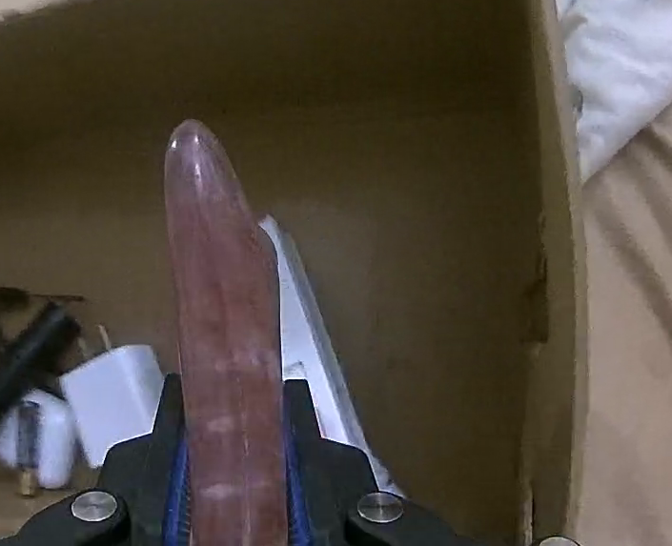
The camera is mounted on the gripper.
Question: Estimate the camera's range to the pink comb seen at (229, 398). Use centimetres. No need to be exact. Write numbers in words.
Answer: Ten centimetres

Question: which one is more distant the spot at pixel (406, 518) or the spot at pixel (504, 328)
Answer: The spot at pixel (504, 328)

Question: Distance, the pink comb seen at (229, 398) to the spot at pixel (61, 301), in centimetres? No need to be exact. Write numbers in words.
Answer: Nineteen centimetres

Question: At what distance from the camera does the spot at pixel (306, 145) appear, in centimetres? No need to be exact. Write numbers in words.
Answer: Twenty-three centimetres

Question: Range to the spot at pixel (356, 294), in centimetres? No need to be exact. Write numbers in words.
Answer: Twenty-two centimetres

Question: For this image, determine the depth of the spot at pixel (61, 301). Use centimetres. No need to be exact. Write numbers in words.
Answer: Twenty-five centimetres

